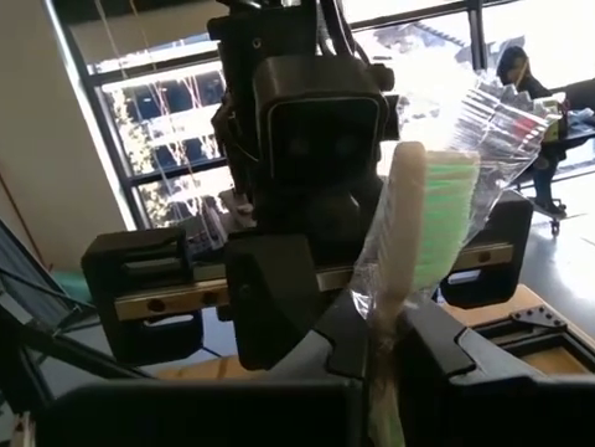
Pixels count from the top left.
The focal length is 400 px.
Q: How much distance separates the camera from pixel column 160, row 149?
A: Approximately 3.494 meters.
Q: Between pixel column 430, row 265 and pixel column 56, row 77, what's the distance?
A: Around 3.679 meters, point to point.
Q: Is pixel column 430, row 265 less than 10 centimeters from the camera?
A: Yes
